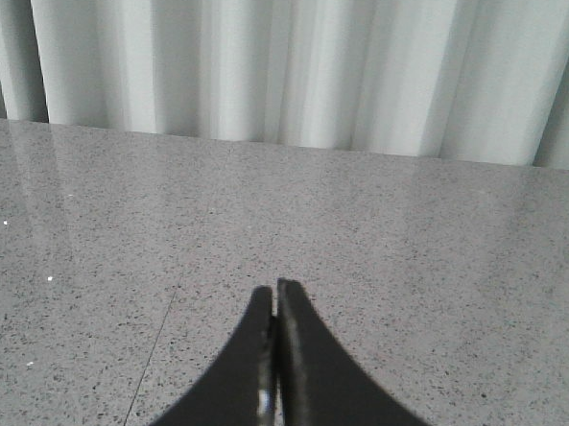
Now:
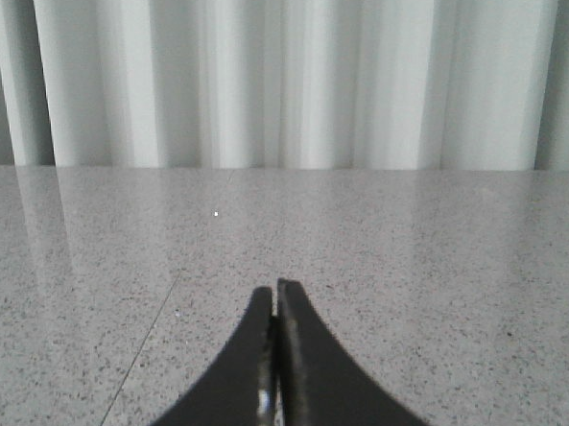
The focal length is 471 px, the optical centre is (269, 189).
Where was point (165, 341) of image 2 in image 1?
[163, 382]
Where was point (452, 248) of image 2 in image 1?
[442, 276]
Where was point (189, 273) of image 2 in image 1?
[186, 293]
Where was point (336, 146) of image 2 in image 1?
[339, 126]
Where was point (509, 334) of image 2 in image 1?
[485, 394]
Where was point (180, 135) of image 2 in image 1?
[180, 102]
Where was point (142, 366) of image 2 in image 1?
[142, 413]
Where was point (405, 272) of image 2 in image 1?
[394, 305]
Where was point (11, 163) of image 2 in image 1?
[2, 116]
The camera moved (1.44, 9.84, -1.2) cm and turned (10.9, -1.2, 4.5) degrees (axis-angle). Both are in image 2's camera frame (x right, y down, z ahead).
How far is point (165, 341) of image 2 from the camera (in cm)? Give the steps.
Match in image 1: (163, 382)
Lens distortion: small
Without the rotation = (163, 382) rotated by (-10.9, 1.2, -4.5) degrees = (183, 504)
Shift in y = 504 - 341 = 163 px
Pixels from centre = 504 - 189 = 315 px
Depth = (focal length × move down - pixels from centre × move ahead) / shift = (471 × 9.84 - 315 × (-1.2)) / 163 = (4634.64 - (-378)) / 163 = 5012.64 / 163 = 30.8 cm
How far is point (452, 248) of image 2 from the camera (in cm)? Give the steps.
Match in image 1: (442, 276)
Lens distortion: small
Without the rotation = (442, 276) rotated by (-10.9, 1.2, -4.5) degrees = (473, 359)
Shift in y = 359 - 248 = 111 px
Pixels from centre = 359 - 189 = 170 px
Depth = (focal length × move down - pixels from centre × move ahead) / shift = (471 × 9.84 - 170 × (-1.2)) / 111 = (4634.64 - (-204)) / 111 = 4838.64 / 111 = 43.6 cm
